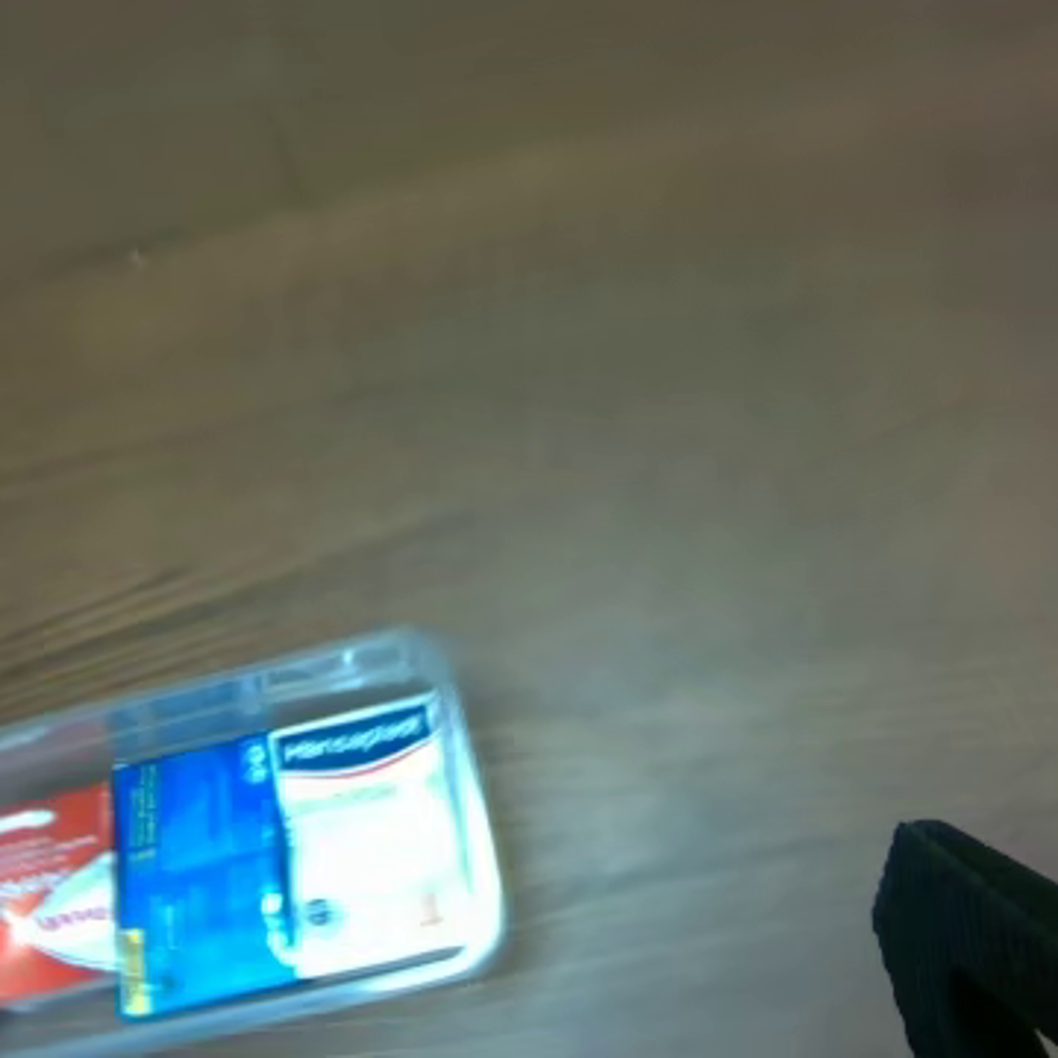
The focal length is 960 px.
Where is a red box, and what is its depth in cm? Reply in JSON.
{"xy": [45, 839], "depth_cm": 45.9}
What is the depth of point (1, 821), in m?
0.468
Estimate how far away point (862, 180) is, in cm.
55.6
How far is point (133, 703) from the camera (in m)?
0.513
